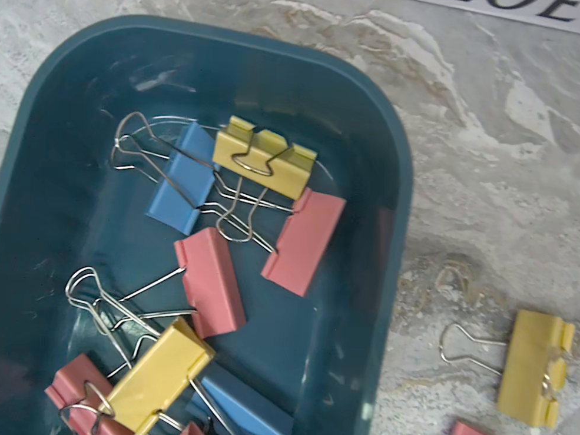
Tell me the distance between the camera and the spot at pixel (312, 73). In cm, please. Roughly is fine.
17 centimetres

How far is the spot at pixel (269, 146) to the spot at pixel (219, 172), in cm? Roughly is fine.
3 centimetres

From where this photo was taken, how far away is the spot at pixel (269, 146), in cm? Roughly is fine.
21 centimetres

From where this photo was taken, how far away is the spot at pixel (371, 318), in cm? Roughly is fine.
16 centimetres

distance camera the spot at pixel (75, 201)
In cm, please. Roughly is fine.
19 centimetres

